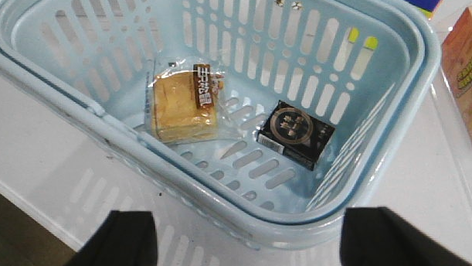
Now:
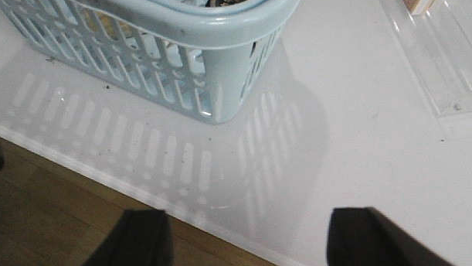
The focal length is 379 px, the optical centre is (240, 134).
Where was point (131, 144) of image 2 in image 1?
[174, 260]
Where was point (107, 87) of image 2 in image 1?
[160, 194]
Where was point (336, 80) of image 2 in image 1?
hidden
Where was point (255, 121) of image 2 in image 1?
[301, 252]
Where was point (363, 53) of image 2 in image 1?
[421, 189]
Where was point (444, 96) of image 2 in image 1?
out of view
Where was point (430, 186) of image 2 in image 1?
out of view
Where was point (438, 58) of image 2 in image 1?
out of view
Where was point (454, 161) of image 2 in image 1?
out of view
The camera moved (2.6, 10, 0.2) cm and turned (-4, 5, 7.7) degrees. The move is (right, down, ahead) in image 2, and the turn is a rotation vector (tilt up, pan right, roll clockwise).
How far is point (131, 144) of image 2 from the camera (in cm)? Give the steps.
Match in image 1: (174, 260)
Lens distortion: small
Corrected for the turn = (174, 260) rotated by (4, -5, -7.7) degrees = (157, 243)
Shift in y = 243 - 144 = 99 px
Pixels from centre = 243 - 134 = 109 px
Depth = (focal length * move down - pixels from centre * move ahead) / shift = (379 * 10 - 109 * 0.2) / 99 = (3790 - 21.8) / 99 = 3768.2 / 99 = 38.1 cm
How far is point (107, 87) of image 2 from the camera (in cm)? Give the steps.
Match in image 1: (160, 194)
Lens distortion: small
Corrected for the turn = (160, 194) rotated by (4, -5, -7.7) degrees = (133, 181)
Shift in y = 181 - 87 = 94 px
Pixels from centre = 181 - 134 = 47 px
Depth = (focal length * move down - pixels from centre * move ahead) / shift = (379 * 10 - 47 * 0.2) / 94 = (3790 - 9.4) / 94 = 3780.6 / 94 = 40.2 cm
